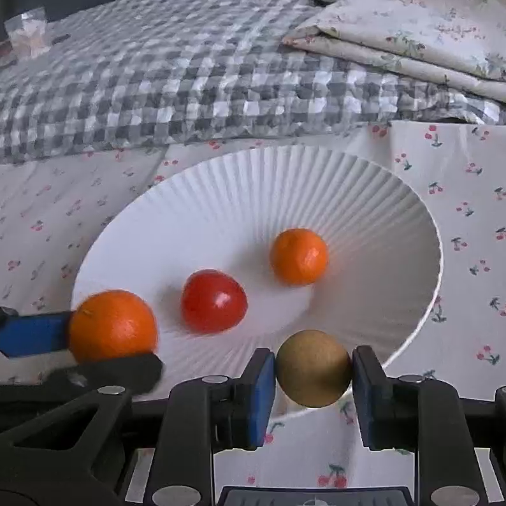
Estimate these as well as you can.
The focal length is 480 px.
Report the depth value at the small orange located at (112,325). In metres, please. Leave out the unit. 0.184
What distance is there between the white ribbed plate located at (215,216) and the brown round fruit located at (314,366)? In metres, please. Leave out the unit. 0.214
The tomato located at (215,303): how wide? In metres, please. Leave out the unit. 0.037
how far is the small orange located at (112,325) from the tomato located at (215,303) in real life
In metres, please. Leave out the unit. 0.075
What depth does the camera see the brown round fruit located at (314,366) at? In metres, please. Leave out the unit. 0.128
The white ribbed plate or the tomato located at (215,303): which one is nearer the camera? tomato
